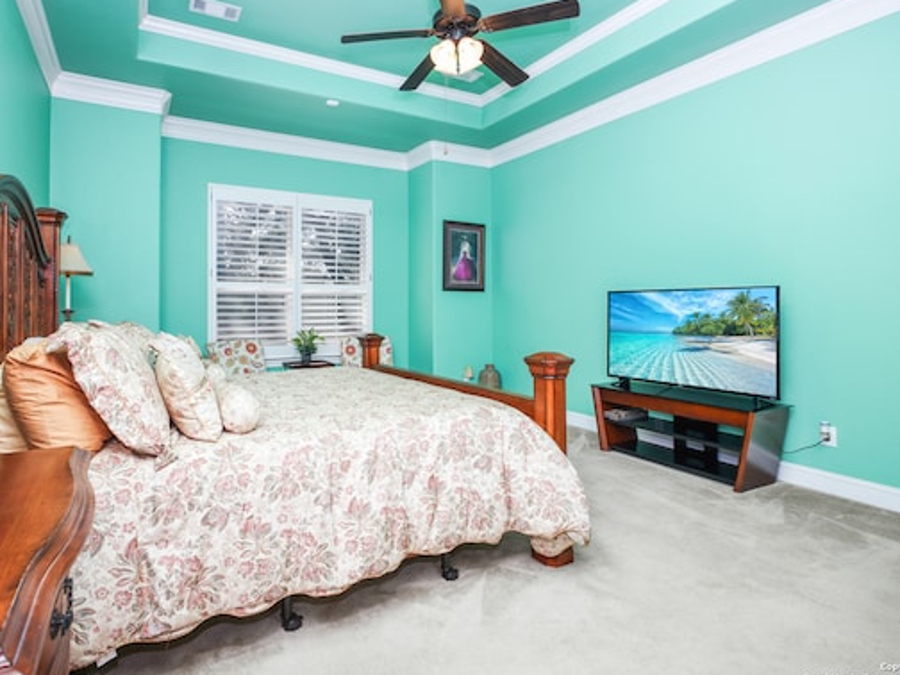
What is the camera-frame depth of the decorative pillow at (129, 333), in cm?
220.6
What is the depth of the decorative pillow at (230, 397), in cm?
185.7
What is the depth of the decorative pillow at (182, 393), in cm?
177.0
